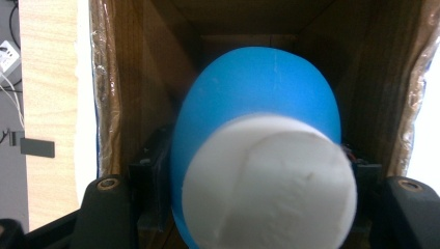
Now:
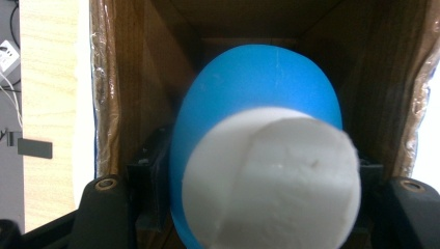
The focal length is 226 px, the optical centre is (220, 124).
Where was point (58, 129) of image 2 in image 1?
[60, 128]
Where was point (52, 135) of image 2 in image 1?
[54, 134]
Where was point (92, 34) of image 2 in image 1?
[93, 32]
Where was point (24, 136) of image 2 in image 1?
[26, 136]
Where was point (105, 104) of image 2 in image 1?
[106, 101]
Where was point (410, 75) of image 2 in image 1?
[406, 68]
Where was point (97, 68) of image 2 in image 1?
[97, 66]
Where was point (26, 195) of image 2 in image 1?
[30, 194]
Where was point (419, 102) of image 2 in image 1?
[415, 94]
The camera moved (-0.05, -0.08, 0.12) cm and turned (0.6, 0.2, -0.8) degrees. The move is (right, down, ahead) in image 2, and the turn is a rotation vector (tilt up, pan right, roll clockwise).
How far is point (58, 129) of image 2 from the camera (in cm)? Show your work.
In image 1: (60, 128)
Lens distortion: small
Without the rotation = (60, 128) rotated by (-0.6, -0.2, 0.8) degrees = (59, 128)
Disparity in x = 59 − 58 = 1 px, too small to triangulate
Depth by eye ≈ 27.1 cm
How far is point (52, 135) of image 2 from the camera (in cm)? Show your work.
In image 1: (54, 134)
Lens distortion: small
Without the rotation = (54, 134) rotated by (-0.6, -0.2, 0.8) degrees = (53, 134)
Disparity in x = 53 − 52 = 1 px, too small to triangulate
Depth by eye ≈ 27.3 cm
